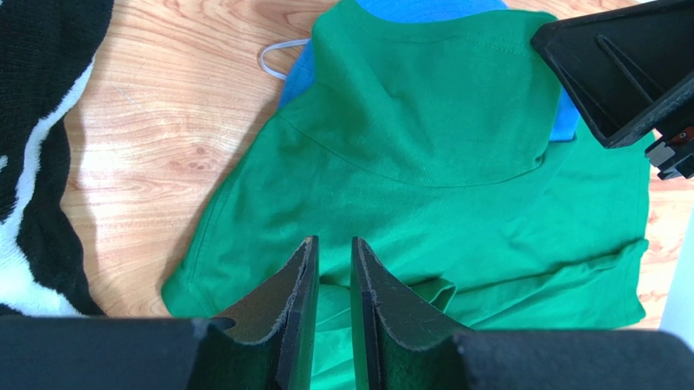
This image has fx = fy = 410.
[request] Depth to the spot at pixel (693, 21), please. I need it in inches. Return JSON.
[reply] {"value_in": 6.4}
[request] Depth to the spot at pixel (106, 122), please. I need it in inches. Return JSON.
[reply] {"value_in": 9.6}
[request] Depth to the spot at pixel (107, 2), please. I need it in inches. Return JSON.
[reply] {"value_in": 7.9}
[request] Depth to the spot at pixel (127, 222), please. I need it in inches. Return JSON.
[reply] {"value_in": 10.3}
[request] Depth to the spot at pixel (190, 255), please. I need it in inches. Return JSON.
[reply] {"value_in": 10.9}
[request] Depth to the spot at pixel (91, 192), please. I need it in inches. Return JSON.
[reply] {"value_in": 9.8}
